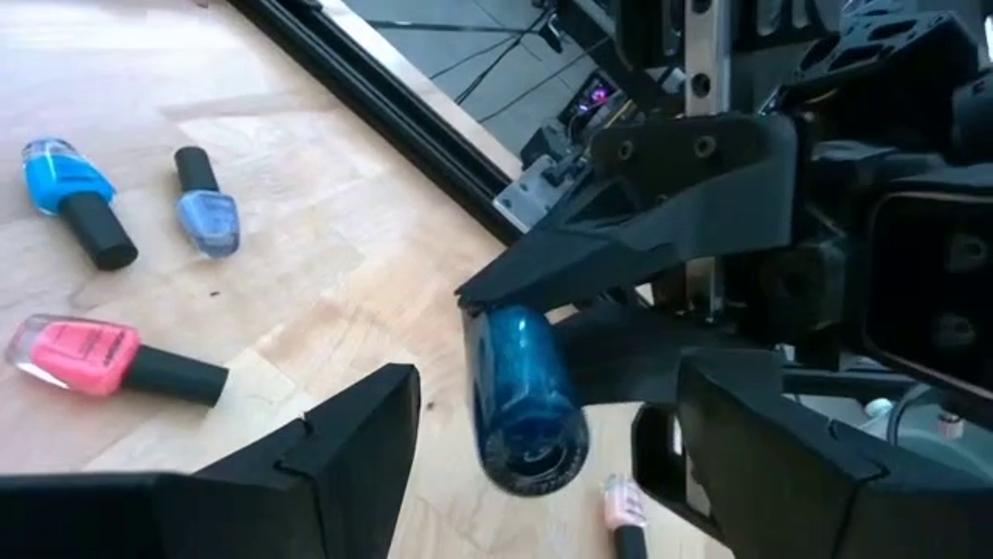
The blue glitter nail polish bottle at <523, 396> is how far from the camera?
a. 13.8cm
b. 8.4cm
b
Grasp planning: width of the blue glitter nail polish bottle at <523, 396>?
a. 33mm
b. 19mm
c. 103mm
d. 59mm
b
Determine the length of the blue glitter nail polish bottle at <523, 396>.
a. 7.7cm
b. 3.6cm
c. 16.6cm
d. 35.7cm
b
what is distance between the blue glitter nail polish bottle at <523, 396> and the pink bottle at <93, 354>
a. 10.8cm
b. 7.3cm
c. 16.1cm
c
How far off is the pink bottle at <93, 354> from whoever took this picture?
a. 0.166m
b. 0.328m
a
